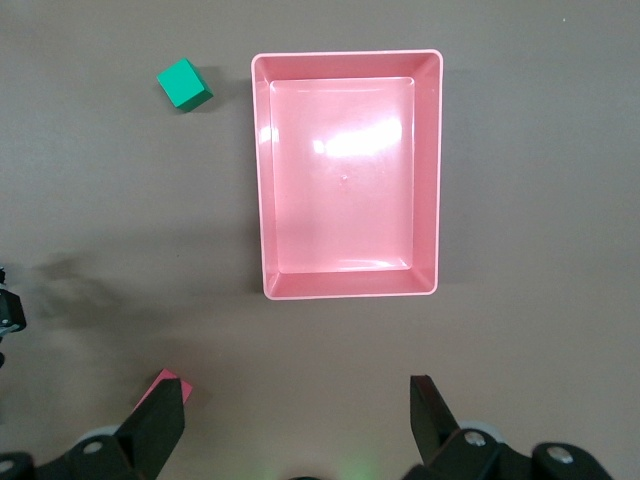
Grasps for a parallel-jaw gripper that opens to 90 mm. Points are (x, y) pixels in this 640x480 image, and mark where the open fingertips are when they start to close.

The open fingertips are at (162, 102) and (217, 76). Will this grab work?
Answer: Yes

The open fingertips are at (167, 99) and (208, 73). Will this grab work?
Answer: Yes

